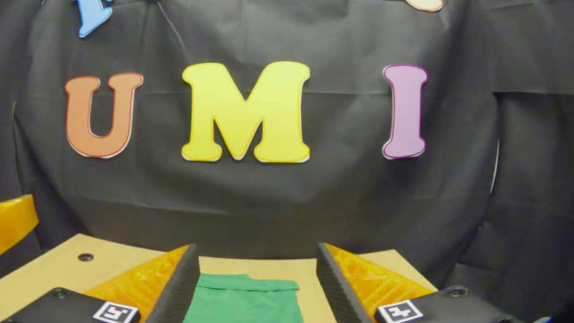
* **the shirt at (240, 312) camera depth:** 47.3 cm
* **lens-to-point (447, 50) distance:** 67.5 cm
* **point (172, 198) observed depth:** 66.4 cm
